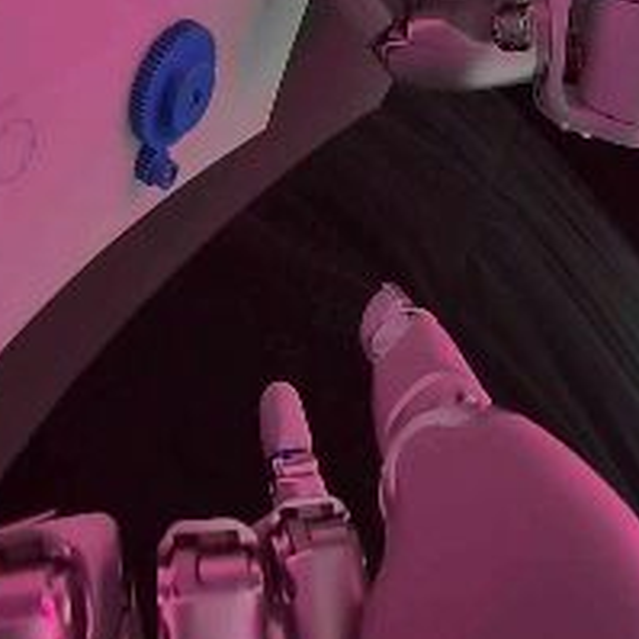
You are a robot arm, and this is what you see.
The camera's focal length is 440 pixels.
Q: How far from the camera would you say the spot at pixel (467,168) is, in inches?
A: The spot at pixel (467,168) sits about 59.2 in away.
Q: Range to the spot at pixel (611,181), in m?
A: Looks like 2.484 m.
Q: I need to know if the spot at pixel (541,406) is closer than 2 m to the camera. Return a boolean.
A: true
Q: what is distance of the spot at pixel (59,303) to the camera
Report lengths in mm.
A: Looks like 266 mm.
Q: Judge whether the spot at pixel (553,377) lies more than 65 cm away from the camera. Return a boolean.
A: true
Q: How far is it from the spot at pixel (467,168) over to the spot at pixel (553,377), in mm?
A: Estimated: 707 mm.
